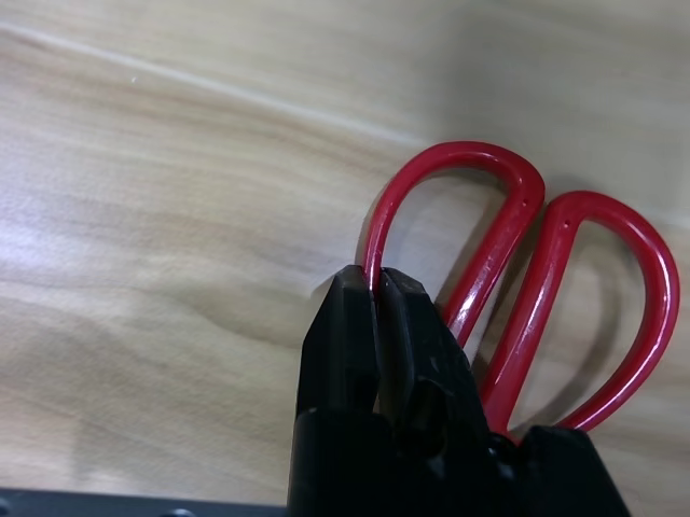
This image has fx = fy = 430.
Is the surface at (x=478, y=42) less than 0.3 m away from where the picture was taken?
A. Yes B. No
A

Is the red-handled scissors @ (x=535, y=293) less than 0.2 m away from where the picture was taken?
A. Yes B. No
A

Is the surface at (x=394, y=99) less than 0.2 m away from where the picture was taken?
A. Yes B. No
A

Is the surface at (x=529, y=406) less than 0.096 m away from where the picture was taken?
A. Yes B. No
B

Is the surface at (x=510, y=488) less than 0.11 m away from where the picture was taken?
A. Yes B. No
A

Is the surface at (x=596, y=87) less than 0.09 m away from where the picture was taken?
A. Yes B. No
B

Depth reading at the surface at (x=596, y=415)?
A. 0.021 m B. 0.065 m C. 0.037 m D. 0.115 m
D

